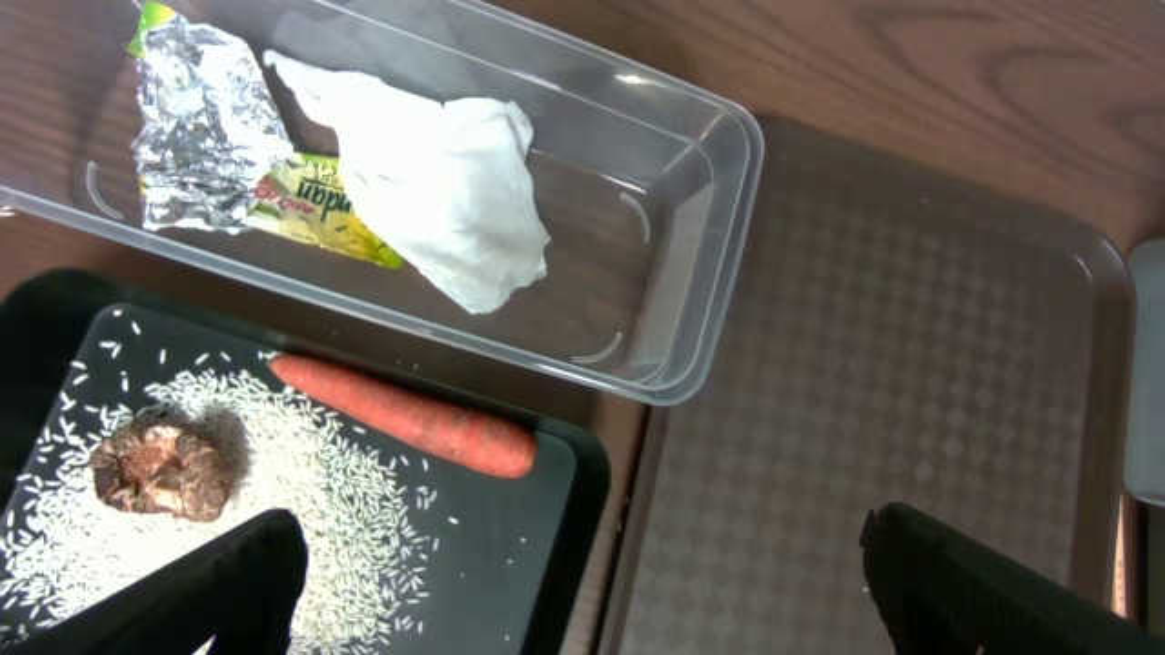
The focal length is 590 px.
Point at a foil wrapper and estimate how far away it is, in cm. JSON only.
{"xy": [212, 142], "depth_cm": 28.2}
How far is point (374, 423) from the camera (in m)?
0.286
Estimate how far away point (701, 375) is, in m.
0.233
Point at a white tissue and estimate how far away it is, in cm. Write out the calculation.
Position in the image: (439, 188)
Edges: (349, 199), (512, 102)
Apparent size = sqrt((512 - 349)**2 + (199 - 102)**2) = 190 px
True size ~ 9.4 cm
Distance from the camera = focal length * true size / apparent size = 590 * 9.4 / 190 = 29.2 cm
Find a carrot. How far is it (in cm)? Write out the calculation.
Position in the image: (463, 435)
Edges: (276, 374), (533, 459)
Apparent size = sqrt((533 - 276)**2 + (459 - 374)**2) = 271 px
True size ~ 13.2 cm
Distance from the camera = focal length * true size / apparent size = 590 * 13.2 / 271 = 28.7 cm
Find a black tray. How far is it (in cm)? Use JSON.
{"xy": [503, 574], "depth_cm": 30.4}
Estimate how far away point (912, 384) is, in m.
0.358
